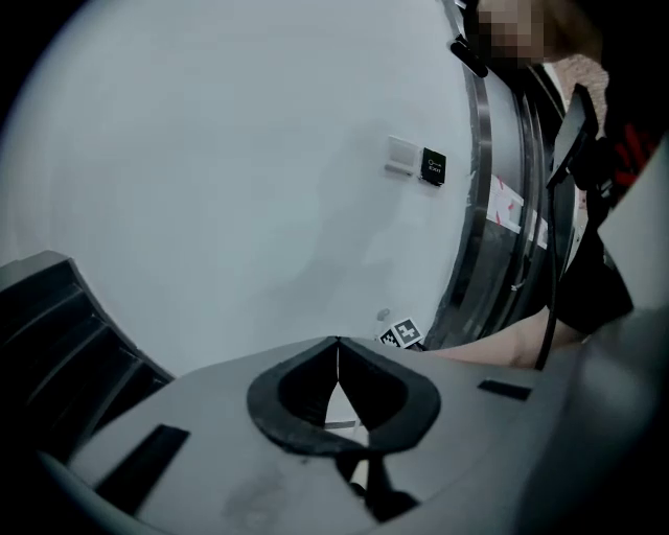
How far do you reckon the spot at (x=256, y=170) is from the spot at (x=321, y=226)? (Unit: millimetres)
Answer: Approx. 210 millimeters
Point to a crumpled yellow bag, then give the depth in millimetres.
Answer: Not found
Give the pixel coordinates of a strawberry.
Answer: Can't see any strawberry
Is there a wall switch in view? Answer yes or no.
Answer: Yes
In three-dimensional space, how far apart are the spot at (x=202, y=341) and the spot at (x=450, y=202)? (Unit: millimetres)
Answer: Approx. 932 millimeters
